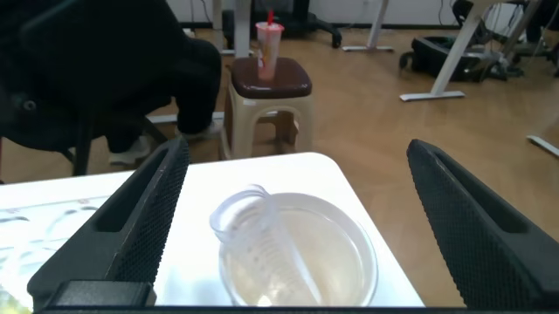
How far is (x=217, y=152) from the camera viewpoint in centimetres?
137.8

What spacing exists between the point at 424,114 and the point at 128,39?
1.791m

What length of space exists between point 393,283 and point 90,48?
68.4 cm

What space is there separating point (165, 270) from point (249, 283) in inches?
4.62

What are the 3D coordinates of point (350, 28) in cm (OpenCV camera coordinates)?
(81.7, -147.1, 314.5)

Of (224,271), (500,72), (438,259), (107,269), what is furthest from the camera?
(500,72)

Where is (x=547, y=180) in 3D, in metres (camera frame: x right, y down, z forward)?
(1.413, 0.110, 1.469)

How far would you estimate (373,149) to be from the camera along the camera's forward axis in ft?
5.015

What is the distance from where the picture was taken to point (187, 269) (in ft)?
0.708

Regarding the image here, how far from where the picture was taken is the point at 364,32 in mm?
3081

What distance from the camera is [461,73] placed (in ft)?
7.358

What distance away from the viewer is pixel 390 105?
1.903 meters

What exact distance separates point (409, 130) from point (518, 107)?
1.071 metres

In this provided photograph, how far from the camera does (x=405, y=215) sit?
47.47 inches

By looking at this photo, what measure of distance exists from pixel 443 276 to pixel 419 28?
10.999 feet

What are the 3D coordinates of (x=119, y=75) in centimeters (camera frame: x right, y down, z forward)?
(-36.7, -19.7, 65.3)

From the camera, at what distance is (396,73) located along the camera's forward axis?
7.598 ft

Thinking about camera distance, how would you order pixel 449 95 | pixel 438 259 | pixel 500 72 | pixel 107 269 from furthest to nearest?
pixel 500 72, pixel 449 95, pixel 438 259, pixel 107 269

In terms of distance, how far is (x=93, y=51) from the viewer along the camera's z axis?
58.9 cm

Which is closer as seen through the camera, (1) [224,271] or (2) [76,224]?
(1) [224,271]

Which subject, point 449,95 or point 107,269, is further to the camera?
point 449,95

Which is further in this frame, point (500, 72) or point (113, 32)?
point (500, 72)

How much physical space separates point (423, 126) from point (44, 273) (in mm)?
1943
